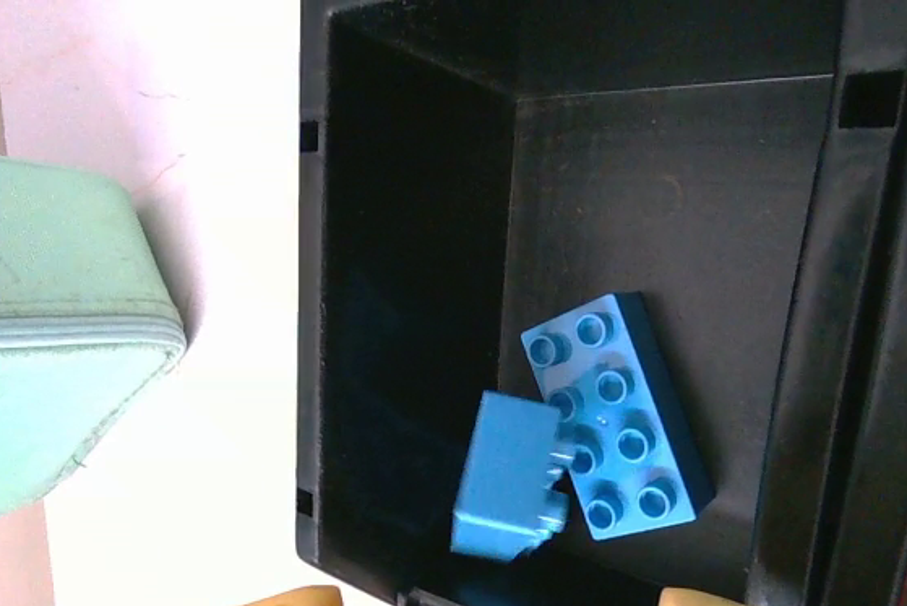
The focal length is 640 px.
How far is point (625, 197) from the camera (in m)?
0.182
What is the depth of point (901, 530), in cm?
8.9
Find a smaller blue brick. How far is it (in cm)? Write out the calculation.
Location: (508, 480)
Edges: (463, 469), (553, 490)
Apparent size = √((553 − 463)² + (490 − 469)²) = 92 px
Actual size ≈ 2.6 cm
Distance from the camera = focal length × actual size / apparent size = 640 × 2.6 / 92 = 18.1 cm
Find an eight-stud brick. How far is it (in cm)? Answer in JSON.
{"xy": [617, 419], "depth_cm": 17.5}
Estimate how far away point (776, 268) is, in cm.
16.0
